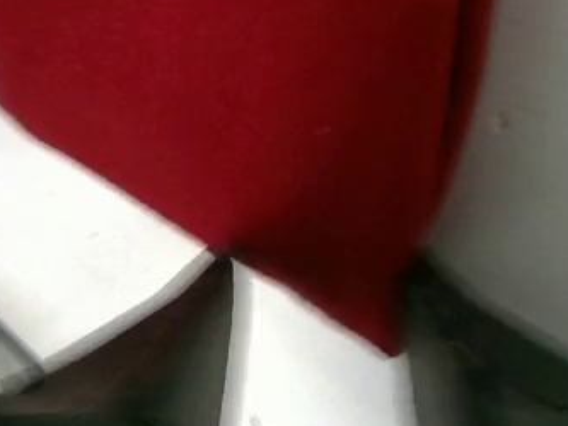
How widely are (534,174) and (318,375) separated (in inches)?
4.19

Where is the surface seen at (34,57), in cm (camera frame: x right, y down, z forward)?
(-7.6, -4.8, 20.7)

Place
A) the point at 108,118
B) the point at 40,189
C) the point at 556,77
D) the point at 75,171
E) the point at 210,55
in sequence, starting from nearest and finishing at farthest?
1. the point at 556,77
2. the point at 210,55
3. the point at 108,118
4. the point at 75,171
5. the point at 40,189

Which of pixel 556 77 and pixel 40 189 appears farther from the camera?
pixel 40 189

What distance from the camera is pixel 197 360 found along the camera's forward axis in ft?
0.293

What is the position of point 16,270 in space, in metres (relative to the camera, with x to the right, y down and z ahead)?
(-0.145, 0.030, 0.376)

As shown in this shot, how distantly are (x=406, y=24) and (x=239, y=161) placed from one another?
2.36 inches

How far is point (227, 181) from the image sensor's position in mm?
168

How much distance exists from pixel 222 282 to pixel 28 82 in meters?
0.131

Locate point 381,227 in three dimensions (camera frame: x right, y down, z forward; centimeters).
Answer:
(2.0, 0.3, 14.0)

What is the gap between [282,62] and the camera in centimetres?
13.8

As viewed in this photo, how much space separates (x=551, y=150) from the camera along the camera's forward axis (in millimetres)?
111

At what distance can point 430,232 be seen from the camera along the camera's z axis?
0.139 meters

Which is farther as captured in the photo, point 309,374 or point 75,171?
point 75,171

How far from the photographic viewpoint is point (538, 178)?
0.379ft

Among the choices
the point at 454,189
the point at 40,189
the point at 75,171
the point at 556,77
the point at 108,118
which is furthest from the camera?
the point at 40,189

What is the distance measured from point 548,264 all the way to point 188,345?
0.069m

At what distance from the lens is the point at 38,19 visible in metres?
0.197

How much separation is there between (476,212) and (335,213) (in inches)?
1.25

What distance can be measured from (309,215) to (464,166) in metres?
0.040

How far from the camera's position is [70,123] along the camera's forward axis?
0.211 m

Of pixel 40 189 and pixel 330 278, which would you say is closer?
pixel 330 278

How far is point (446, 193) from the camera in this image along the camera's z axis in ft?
0.431
